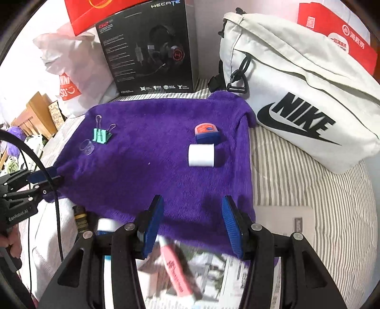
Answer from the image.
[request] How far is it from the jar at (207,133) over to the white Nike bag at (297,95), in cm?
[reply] roughly 13.8 cm
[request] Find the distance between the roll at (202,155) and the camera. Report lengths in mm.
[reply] About 179 mm from the camera.
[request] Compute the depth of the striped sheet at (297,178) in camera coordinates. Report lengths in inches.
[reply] Around 6.9 in.
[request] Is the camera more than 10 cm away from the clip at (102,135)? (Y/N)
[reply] Y
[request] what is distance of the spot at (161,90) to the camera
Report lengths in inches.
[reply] It's 12.4 in away.
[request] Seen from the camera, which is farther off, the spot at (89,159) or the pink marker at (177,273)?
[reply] The spot at (89,159) is the more distant one.
